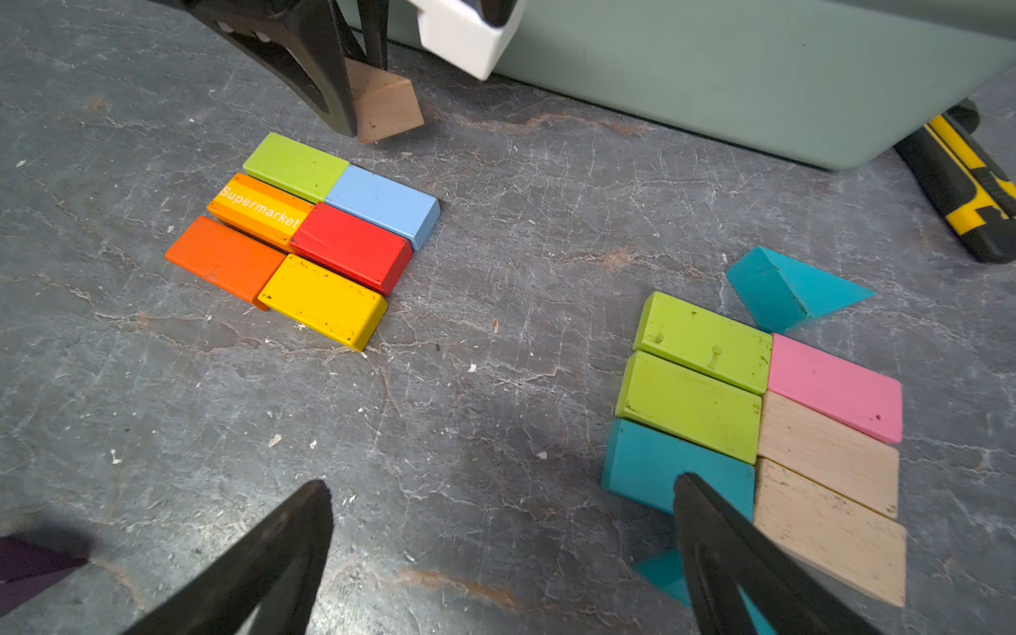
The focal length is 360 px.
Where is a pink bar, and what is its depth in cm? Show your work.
Position in the image: (835, 386)
Edge pixels: (826, 415), (847, 361)
Apparent size = sqrt((847 - 826)**2 + (415 - 361)**2) = 58 px
True size ~ 2.9 cm
Distance from the camera = focal length * true size / apparent size = 360 * 2.9 / 58 = 18.0 cm
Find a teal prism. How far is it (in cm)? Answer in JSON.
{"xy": [791, 292], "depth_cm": 17.2}
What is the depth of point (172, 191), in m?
0.23
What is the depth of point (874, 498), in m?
0.15
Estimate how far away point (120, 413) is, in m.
0.18
